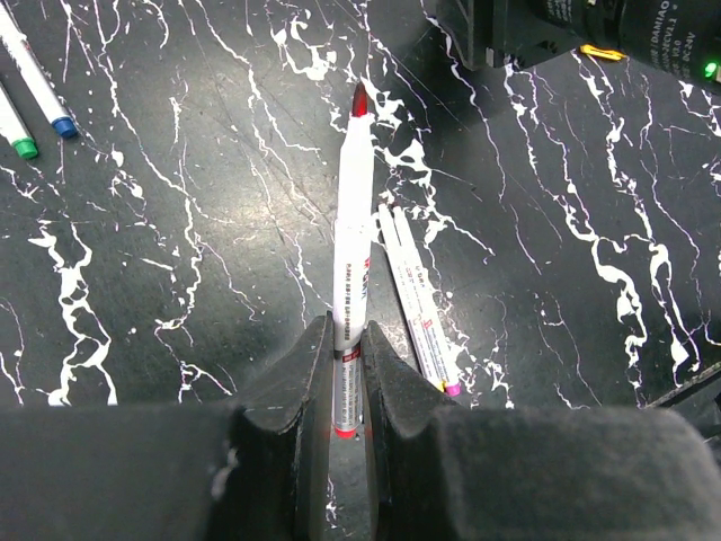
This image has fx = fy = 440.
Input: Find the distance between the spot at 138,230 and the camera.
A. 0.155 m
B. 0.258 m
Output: B
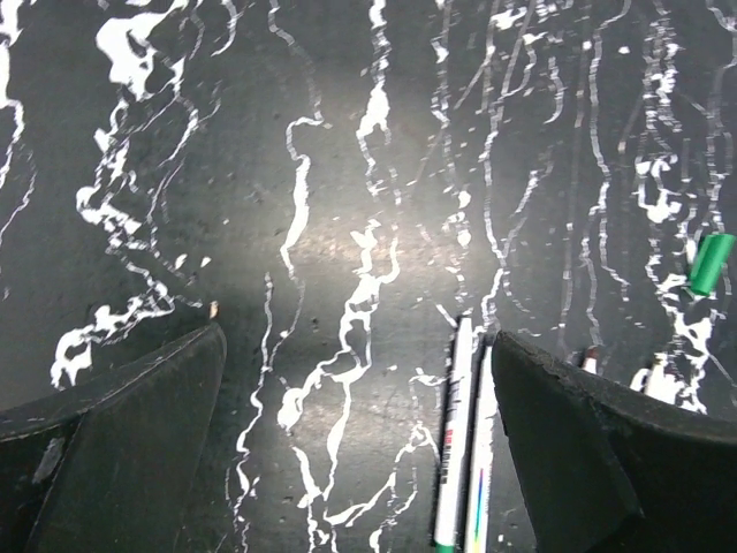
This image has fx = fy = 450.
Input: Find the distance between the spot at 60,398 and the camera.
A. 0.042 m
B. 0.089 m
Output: B
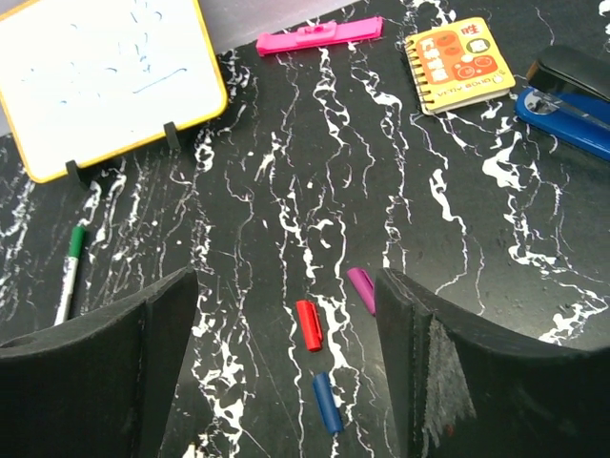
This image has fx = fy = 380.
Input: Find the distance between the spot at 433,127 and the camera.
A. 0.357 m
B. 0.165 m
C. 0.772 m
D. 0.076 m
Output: A
